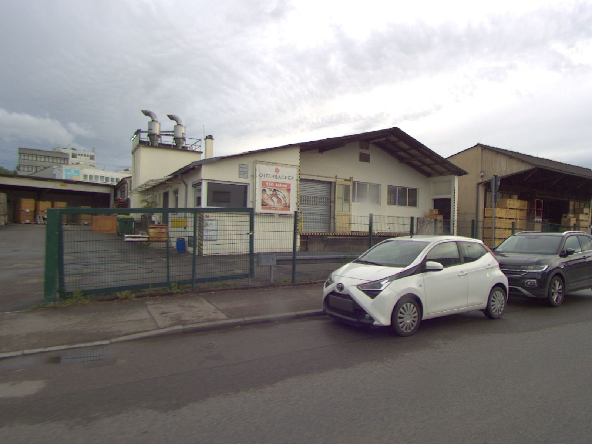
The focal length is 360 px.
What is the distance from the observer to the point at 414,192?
82.1 ft

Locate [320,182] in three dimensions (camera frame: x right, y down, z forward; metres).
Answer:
(1.44, -2.20, 21.22)

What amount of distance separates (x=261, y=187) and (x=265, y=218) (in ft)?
4.50

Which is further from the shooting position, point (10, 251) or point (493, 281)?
point (10, 251)

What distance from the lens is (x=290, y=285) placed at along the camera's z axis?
8587 mm

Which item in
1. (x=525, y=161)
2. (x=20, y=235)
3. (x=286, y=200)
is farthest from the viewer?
(x=525, y=161)

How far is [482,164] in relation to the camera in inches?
1051

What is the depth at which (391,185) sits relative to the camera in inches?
943

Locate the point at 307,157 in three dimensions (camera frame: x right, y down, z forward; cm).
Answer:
(64, -347, 2034)

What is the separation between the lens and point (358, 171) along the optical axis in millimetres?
22288

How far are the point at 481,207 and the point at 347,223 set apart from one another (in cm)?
1188

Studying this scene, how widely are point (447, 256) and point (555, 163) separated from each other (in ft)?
89.7

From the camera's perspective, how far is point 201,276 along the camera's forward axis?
7869 mm

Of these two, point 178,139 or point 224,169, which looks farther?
point 178,139

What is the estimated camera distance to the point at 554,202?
38.9 metres

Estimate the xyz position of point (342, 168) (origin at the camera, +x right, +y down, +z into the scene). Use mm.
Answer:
(2738, -3014, 21672)

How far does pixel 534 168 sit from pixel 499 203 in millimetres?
4022

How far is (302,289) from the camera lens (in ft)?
26.7

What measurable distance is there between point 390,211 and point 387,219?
23.1 inches

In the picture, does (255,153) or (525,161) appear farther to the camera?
(525,161)

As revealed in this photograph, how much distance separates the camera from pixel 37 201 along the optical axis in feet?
130

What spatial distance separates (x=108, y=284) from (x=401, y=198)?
816 inches

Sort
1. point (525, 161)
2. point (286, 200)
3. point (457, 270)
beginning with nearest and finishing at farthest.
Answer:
point (457, 270), point (286, 200), point (525, 161)
